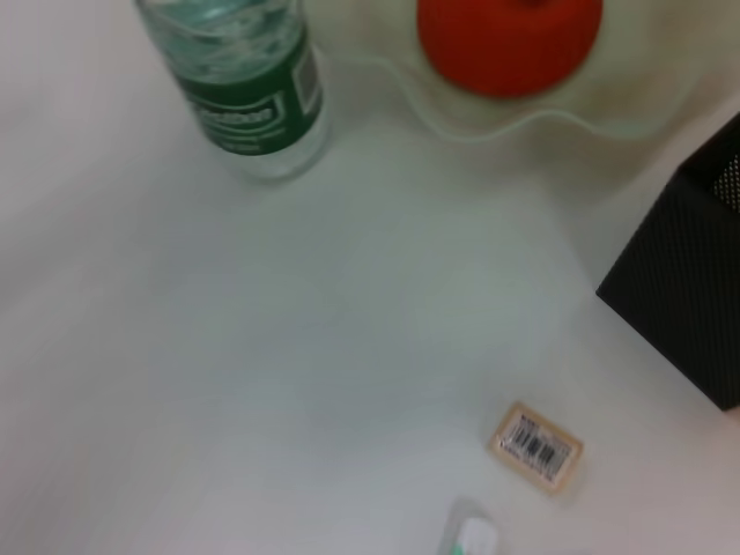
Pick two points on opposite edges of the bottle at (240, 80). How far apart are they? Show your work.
Actual size ≈ 5.8 cm
Edges: (184, 97), (318, 57)
Size in the image = sqrt((318 - 184)^2 + (97 - 57)^2) = 140 px
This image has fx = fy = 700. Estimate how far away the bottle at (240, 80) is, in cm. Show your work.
Distance from the camera = focal length * actual size / size in the image = 700 * 5.8 / 140 = 29.0 cm
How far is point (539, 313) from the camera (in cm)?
30.5
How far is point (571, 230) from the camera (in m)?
0.32
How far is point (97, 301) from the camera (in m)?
0.32
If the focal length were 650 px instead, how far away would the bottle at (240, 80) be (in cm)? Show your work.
Distance from the camera = focal length * actual size / size in the image = 650 * 5.8 / 140 = 26.9 cm
